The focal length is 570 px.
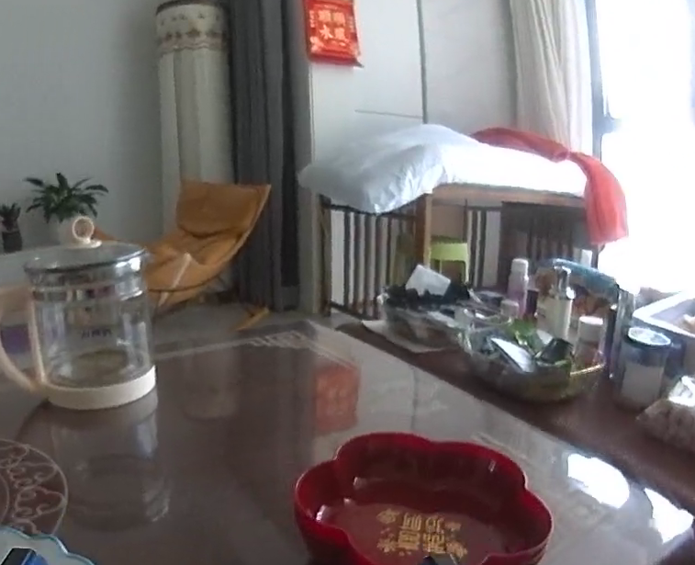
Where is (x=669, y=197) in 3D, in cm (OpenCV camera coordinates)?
(183.5, -56.4, 282.7)

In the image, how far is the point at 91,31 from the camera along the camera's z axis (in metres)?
2.804

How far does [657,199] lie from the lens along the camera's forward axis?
2.891 meters

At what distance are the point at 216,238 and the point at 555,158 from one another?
1.605m

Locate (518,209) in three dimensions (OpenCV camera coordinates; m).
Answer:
(1.070, -0.486, 3.427)

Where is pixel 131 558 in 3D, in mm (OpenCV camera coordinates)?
(-152, 197, 352)

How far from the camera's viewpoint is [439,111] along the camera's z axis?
10.258ft

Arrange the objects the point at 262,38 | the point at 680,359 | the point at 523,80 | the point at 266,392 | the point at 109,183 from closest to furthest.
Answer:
the point at 266,392, the point at 680,359, the point at 262,38, the point at 109,183, the point at 523,80

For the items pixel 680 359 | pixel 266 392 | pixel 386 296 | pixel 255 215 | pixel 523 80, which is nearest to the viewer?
pixel 266 392

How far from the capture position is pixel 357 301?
272.2 centimetres

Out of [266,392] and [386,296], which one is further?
[386,296]

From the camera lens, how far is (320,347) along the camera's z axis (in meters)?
0.841

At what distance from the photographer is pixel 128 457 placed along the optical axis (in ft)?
1.622

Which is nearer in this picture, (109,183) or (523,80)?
(109,183)

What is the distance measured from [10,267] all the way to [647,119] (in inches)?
142.16

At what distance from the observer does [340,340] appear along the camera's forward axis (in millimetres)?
876

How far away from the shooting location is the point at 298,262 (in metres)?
2.899

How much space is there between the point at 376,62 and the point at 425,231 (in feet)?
3.809

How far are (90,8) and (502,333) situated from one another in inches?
118.15

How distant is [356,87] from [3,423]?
2546 mm

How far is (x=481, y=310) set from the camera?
1119 mm

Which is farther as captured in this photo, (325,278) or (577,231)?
(577,231)

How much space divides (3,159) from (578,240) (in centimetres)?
317.9
